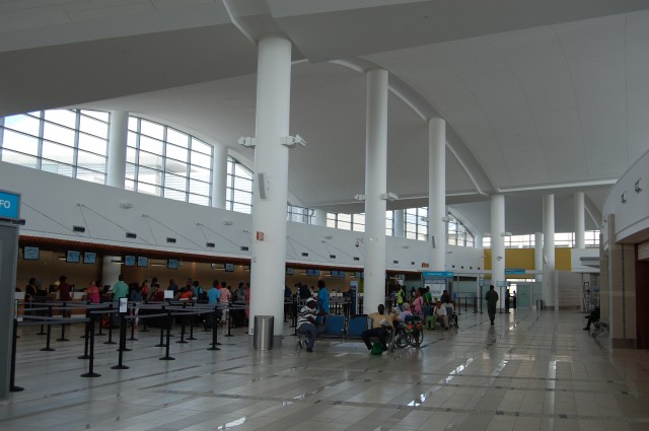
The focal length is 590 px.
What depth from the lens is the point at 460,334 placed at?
60.7 feet

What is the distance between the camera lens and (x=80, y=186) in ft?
66.1

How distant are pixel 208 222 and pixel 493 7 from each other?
16.5 meters

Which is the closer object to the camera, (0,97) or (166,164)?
(0,97)

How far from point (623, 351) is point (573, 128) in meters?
16.4

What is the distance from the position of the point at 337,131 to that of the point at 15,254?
1006 inches

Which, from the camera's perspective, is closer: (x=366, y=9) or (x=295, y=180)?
(x=366, y=9)

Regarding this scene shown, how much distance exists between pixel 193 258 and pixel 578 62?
17283 mm

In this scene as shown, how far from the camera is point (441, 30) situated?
45.8ft

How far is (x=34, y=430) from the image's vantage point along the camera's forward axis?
5.78 meters

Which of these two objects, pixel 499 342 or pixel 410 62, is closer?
pixel 499 342

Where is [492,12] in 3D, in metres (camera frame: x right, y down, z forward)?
(3.70, -4.47, 13.06)

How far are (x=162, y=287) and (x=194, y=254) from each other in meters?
2.33

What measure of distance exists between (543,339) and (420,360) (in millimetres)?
7353

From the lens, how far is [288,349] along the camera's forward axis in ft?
43.0

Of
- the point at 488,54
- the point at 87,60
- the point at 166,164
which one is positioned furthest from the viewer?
the point at 166,164

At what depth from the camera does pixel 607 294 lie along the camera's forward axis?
19.7 m

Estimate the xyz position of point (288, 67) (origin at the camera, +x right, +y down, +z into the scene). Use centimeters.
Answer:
(-87, -359, 1439)

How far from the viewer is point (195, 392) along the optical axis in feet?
25.8

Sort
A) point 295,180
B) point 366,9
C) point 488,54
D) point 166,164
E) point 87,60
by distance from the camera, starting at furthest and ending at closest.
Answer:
point 295,180
point 166,164
point 488,54
point 87,60
point 366,9

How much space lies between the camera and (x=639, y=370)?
36.3ft

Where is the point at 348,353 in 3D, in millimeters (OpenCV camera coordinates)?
(509, 2943, 12656)

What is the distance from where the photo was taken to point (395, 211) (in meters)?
49.7
